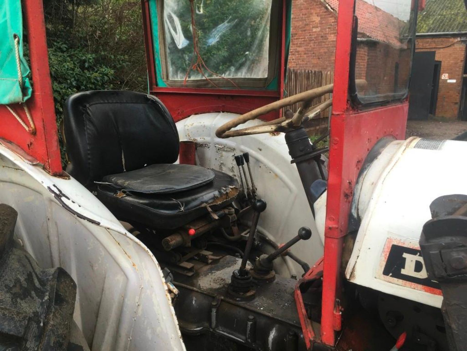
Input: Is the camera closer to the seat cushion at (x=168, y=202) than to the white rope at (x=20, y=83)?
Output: No.
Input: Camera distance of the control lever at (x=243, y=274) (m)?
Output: 1.939 m.
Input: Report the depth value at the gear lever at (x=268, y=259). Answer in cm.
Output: 198.4 cm.
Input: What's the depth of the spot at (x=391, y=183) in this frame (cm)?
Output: 148.9 cm.
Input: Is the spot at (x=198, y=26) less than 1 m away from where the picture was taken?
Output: No.
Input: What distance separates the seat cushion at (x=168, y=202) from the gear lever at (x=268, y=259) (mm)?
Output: 364 mm.
